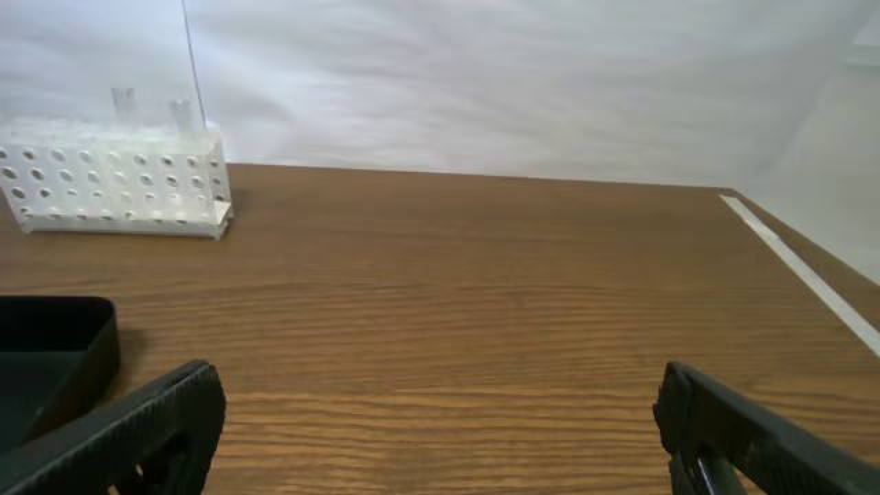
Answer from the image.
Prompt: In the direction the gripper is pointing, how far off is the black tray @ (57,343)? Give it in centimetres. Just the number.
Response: 13.1

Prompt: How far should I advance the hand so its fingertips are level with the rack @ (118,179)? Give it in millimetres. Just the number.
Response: 285

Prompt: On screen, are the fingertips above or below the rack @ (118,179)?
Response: below

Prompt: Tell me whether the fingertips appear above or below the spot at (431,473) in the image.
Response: above

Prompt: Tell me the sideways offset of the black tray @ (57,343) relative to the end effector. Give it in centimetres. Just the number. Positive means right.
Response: -26.8

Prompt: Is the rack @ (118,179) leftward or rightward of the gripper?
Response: left

